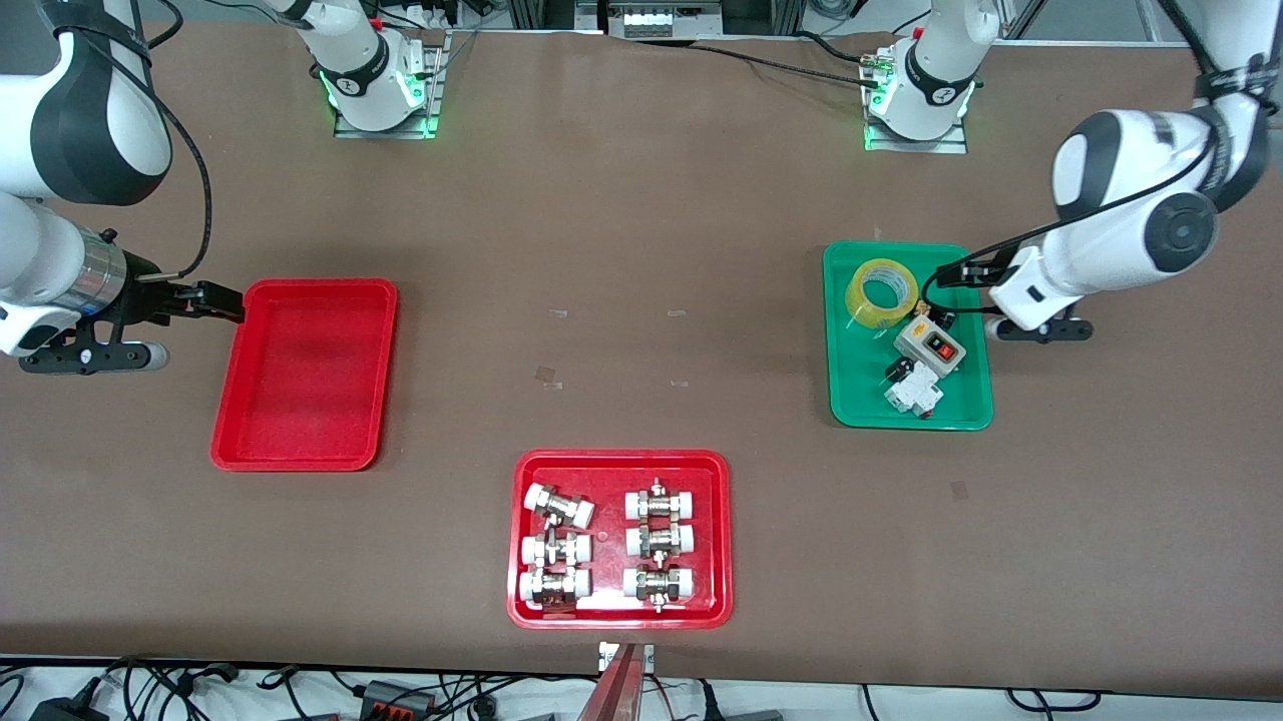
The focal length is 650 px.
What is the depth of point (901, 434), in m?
1.074
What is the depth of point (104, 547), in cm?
101.6
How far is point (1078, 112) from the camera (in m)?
1.282
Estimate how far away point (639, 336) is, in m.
1.134
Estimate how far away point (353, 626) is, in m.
0.981
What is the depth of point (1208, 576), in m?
1.005
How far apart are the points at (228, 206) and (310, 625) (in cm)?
77.6
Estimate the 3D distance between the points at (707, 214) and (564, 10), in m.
1.546
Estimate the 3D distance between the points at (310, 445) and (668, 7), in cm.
187.9
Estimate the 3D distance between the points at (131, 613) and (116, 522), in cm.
14.6
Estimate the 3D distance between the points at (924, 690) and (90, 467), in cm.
134.7
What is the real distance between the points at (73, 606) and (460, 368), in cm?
67.3
